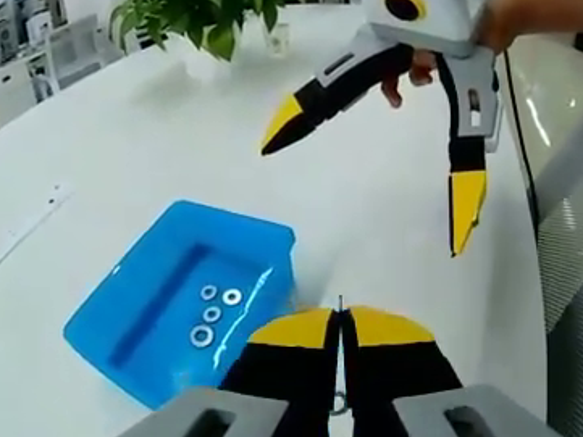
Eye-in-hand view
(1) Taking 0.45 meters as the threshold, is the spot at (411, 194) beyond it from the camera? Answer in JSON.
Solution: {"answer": false}
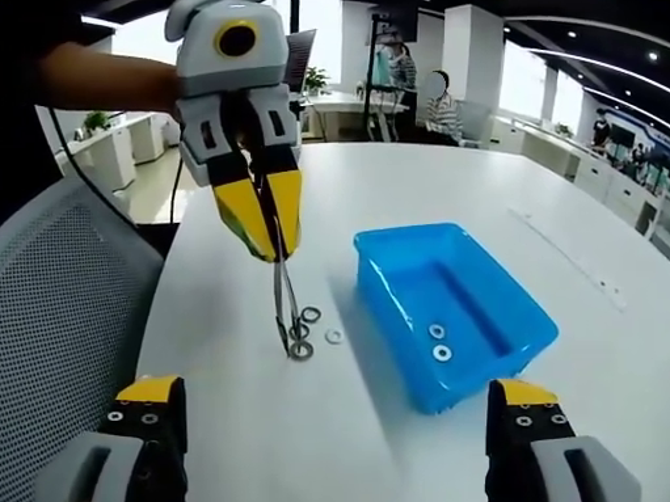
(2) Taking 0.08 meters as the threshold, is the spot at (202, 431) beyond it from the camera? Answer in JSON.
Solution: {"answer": true}
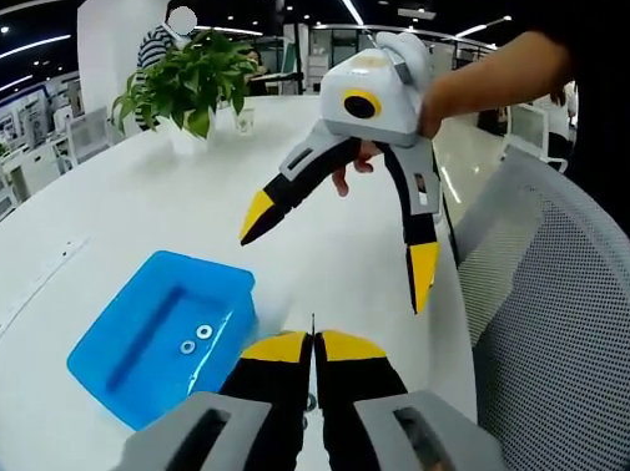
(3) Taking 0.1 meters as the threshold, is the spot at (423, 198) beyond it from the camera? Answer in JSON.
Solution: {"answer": true}
